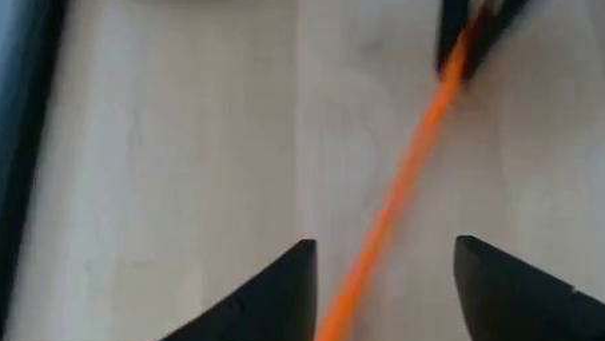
For this image, determine the depth of point [586, 289]. Tell me briefly.
=> Approximately 158 millimetres.
For this image, determine the depth of point [40, 90]. Tell me briefly.
=> Approximately 281 millimetres.
For this image, determine the depth of point [446, 202]. Tell me briefly.
=> Approximately 187 millimetres.
For this image, determine the depth of point [549, 159]. Tell me briefly.
=> Approximately 177 millimetres.
